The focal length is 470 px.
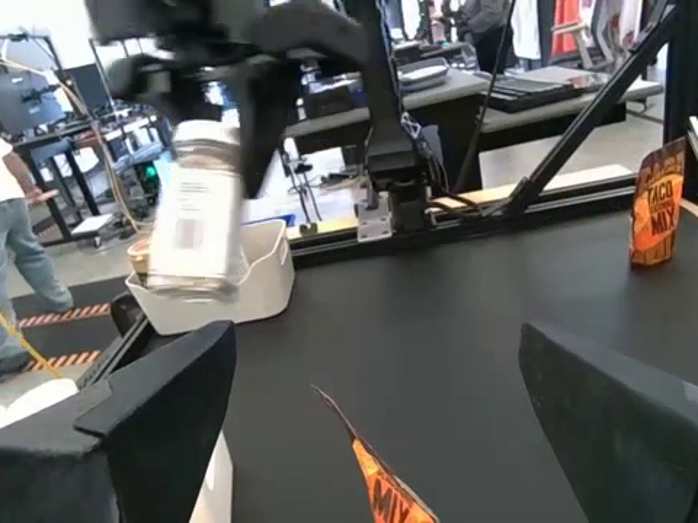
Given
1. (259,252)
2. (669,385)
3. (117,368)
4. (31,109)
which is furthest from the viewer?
(31,109)

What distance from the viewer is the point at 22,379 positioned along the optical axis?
2177mm

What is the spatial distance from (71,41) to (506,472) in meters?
5.000

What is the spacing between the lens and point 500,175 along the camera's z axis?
1016 mm

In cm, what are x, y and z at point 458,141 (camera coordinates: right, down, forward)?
(23.3, -25.5, 101.0)

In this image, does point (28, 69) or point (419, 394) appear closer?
point (419, 394)

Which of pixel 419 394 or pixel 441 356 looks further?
pixel 441 356

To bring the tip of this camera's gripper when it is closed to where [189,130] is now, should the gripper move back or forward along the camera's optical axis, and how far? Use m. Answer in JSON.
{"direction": "forward", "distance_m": 0.168}

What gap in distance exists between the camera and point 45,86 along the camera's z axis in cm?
378.4

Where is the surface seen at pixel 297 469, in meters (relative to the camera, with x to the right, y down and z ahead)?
(-0.040, 0.160, 0.357)

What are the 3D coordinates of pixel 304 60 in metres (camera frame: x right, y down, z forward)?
(-0.026, -0.118, 0.276)

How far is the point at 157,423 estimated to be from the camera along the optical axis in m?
0.069

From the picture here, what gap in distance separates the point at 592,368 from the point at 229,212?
0.226 m

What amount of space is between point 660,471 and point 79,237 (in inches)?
177.63

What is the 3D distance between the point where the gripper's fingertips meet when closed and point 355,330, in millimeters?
408

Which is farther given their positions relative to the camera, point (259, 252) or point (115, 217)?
point (115, 217)

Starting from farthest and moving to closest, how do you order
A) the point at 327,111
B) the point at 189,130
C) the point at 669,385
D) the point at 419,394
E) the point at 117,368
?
the point at 327,111 → the point at 117,368 → the point at 419,394 → the point at 189,130 → the point at 669,385

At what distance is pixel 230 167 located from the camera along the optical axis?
0.915 ft

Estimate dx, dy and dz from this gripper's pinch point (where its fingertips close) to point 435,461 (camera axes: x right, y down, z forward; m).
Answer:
(0.055, 0.124, 0.229)

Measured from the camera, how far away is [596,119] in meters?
0.607

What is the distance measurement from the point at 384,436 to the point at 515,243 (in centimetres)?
34.9

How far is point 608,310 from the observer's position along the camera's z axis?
17.73 inches

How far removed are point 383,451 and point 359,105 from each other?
0.809 metres

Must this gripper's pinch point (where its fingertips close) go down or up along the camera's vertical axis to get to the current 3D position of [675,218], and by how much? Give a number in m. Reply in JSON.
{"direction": "up", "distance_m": 0.064}

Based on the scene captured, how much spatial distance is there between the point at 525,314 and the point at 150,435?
45.6 cm

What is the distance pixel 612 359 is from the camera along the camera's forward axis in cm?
8.4

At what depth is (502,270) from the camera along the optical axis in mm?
560
